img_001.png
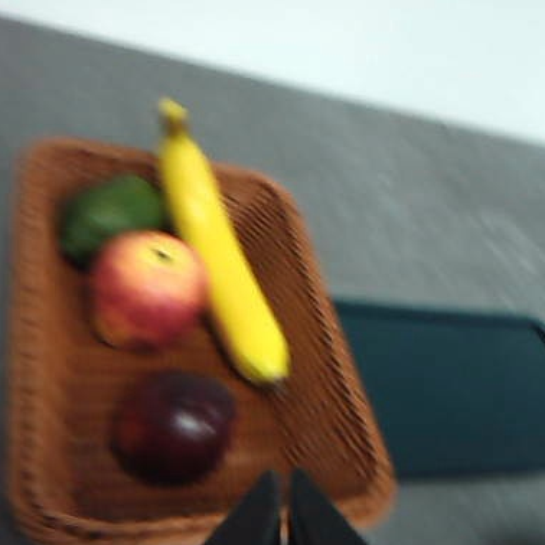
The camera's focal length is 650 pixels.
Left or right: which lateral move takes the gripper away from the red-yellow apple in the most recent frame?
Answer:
right
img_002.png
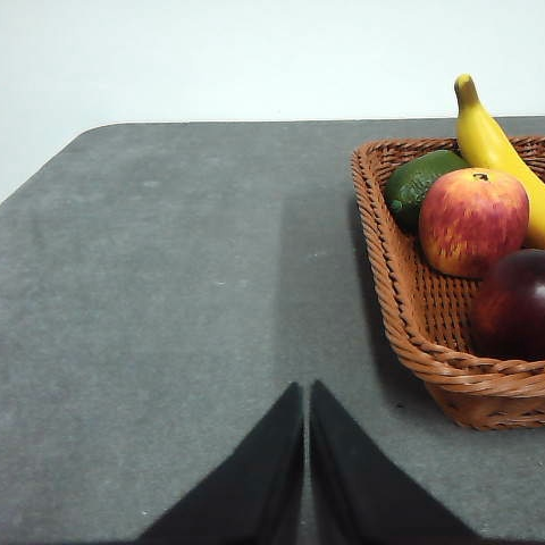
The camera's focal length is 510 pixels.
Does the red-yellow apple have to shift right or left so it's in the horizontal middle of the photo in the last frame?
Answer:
left
